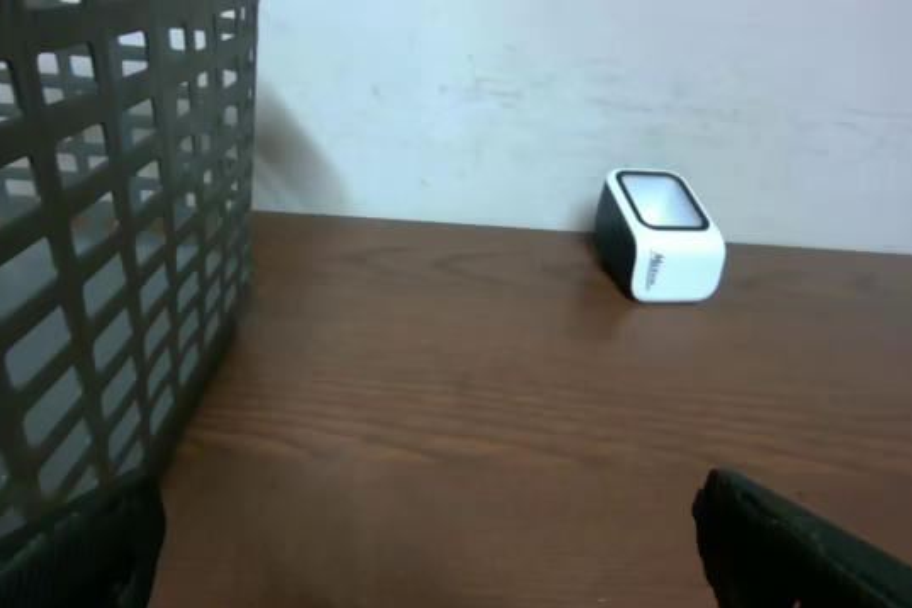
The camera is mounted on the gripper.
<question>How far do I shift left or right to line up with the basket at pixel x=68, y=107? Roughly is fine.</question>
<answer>The side-to-side move that centers the gripper on the basket at pixel x=68, y=107 is 10 cm to the left.</answer>
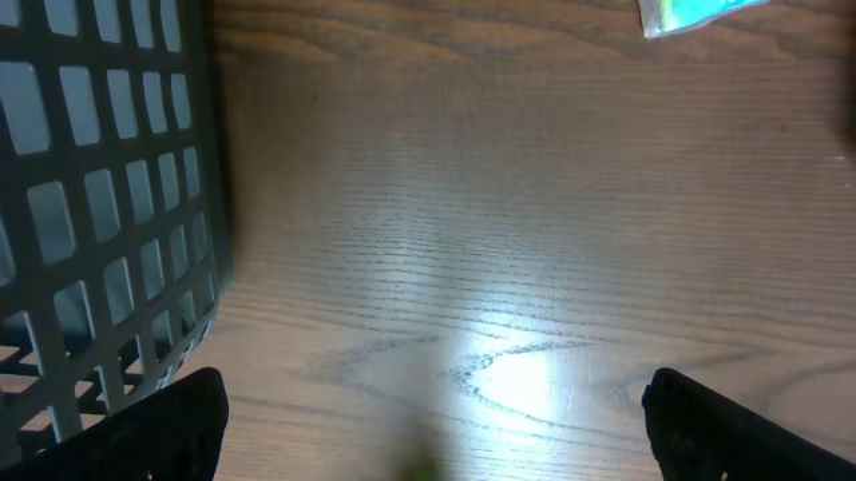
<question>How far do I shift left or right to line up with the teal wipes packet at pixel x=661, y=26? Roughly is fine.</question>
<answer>The side-to-side move that centers the gripper on the teal wipes packet at pixel x=661, y=26 is 11 cm to the right.</answer>
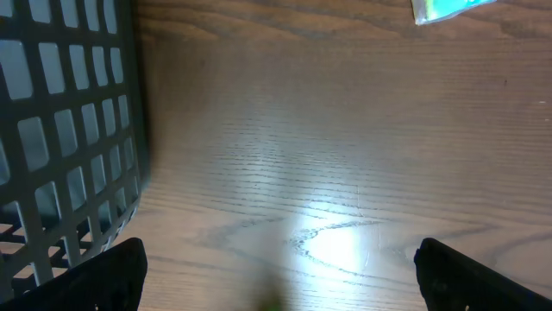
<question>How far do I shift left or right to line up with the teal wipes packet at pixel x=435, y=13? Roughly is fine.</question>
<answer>The side-to-side move that centers the gripper on the teal wipes packet at pixel x=435, y=13 is 12 cm to the right.</answer>
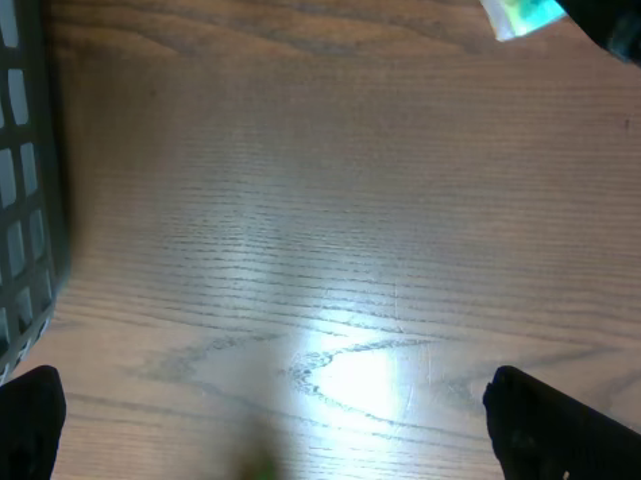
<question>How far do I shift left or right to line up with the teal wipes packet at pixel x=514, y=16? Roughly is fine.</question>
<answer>The side-to-side move that centers the gripper on the teal wipes packet at pixel x=514, y=16 is 12 cm to the right.</answer>
